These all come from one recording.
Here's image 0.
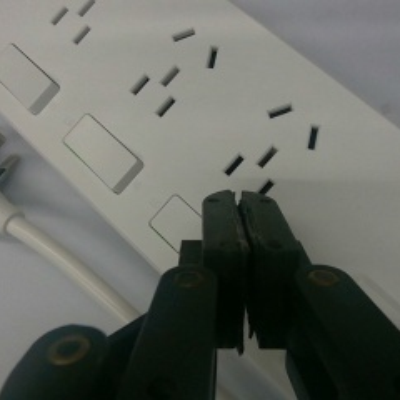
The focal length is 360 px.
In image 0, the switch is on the left.
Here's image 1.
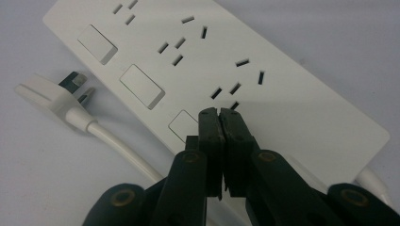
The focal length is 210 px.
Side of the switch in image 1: left.
